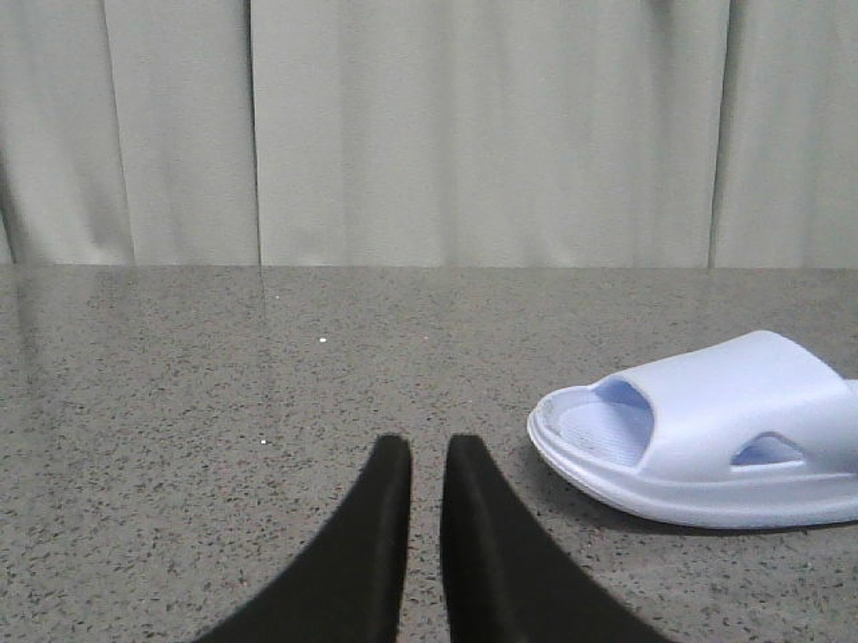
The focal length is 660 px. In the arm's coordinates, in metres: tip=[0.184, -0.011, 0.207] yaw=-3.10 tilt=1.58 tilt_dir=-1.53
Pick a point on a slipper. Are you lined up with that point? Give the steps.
Slipper: at (731, 434)
Going straight down, the gripper lands: below the image
Offset right in the image ≈ 0.124 m
Offset up in the image ≈ 0.130 m
Image right, in the arm's axes = (cos(yaw), sin(yaw)) = (cos(-3.10), sin(-3.10)) = (-0.999, -0.042)
Image up, in the arm's axes = (-sin(yaw), cos(yaw)) = (0.042, -0.999)
Move = offset right * image right + offset up * image up = 0.124 * (-0.999, -0.042) + 0.130 * (0.042, -0.999) = (-0.118, -0.135) m
New position = tip + move = (0.184, -0.011) + (-0.118, -0.135) = (0.066, -0.146) m
Length of the move = sqrt((-0.118)^2 + (-0.135)^2) = 0.179 m
Lined up (within 0.02 m)? 0.179 >= 0.02, so no
